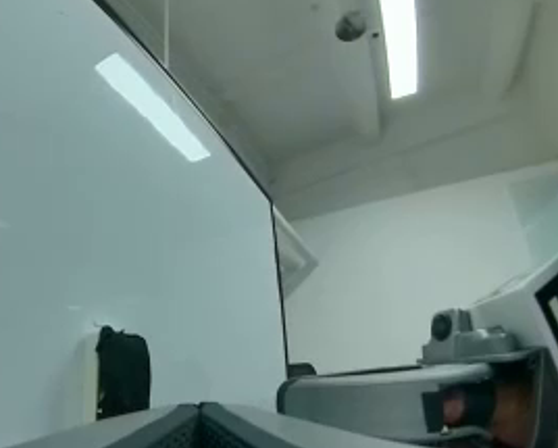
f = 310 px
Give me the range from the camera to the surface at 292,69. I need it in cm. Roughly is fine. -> about 271 centimetres
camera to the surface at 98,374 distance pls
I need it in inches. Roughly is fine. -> about 9 inches
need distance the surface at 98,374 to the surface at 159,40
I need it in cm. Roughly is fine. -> about 241 centimetres
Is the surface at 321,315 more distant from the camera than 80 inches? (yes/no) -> yes
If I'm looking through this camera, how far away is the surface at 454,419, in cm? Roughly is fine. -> about 13 centimetres
